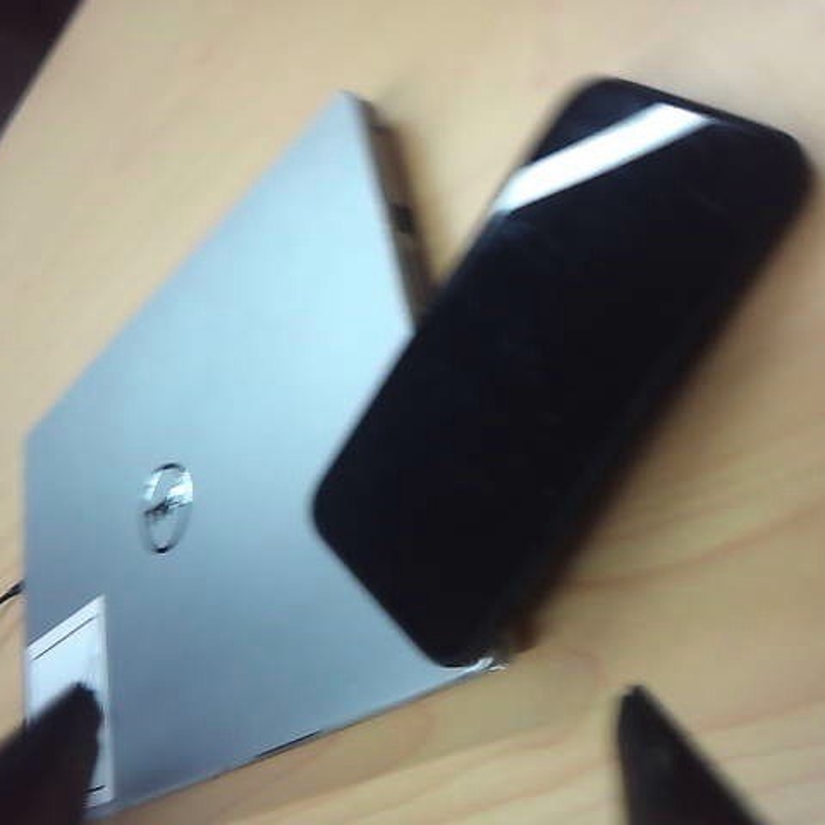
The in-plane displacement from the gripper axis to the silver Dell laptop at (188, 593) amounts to 10 centimetres left and 15 centimetres down.
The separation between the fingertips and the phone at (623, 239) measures 16 centimetres.
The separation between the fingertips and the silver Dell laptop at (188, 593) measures 25 centimetres.
